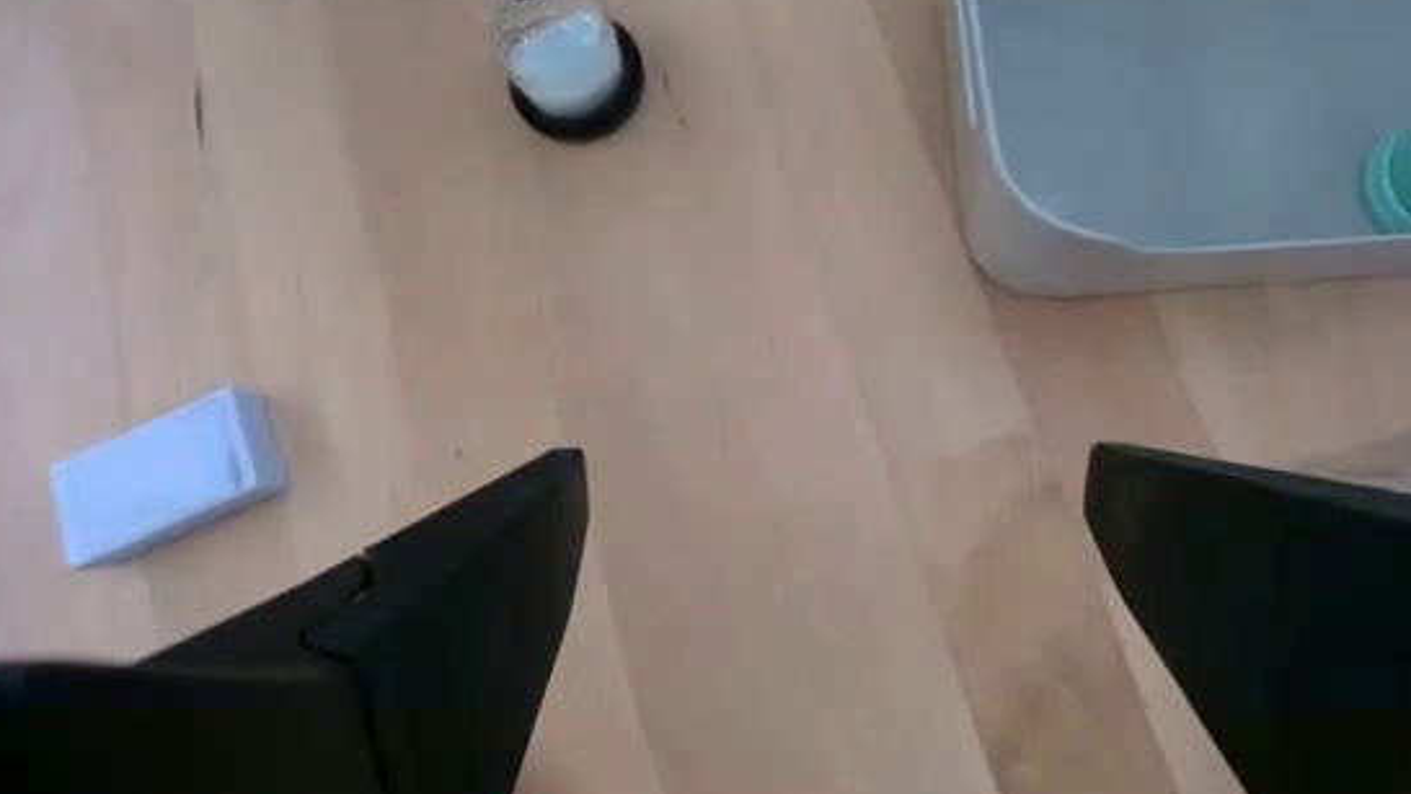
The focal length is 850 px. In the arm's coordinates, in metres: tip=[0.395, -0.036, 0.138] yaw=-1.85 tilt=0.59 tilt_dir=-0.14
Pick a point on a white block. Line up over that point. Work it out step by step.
White block: pixel (166, 477)
Going straight down, the gripper lands at: (851, 520)
Error right in the image ≈ -0.209 m
Error up in the image ≈ 0.012 m
Image right, in the arm's axes = (cos(yaw), sin(yaw)) = (cos(-1.85), sin(-1.85)) = (-0.276, -0.961)
Image up, in the arm's axes = (-sin(yaw), cos(yaw)) = (0.961, -0.276)
Move = error right × image right + error up × image up = -0.209 × (-0.276, -0.961) + 0.012 × (0.961, -0.276) = (0.069, 0.198) m
New position = tip + move = (0.395, -0.036) + (0.069, 0.198) = (0.464, 0.162) m
Length of the move = √(0.069² + 0.198²) = 0.210 m
Lined up to begin with (within 0.02 m)? 0.210 ≥ 0.02, so no
